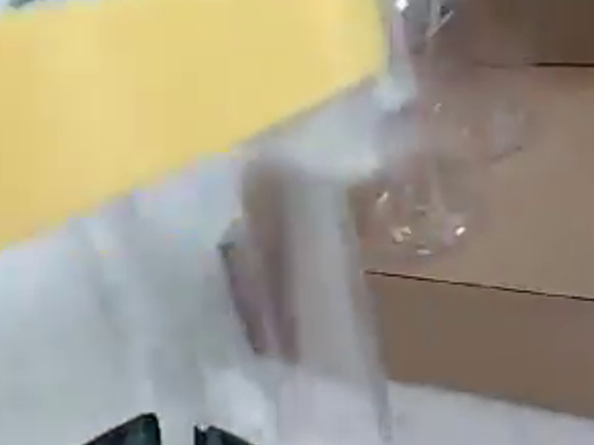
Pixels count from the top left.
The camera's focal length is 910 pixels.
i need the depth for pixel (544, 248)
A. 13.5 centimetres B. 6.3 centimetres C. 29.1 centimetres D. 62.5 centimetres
C
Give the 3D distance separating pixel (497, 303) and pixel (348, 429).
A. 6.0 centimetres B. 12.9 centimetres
A
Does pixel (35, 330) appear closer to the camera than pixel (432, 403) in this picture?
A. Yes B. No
B
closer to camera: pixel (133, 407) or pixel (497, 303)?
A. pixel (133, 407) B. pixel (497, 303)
B
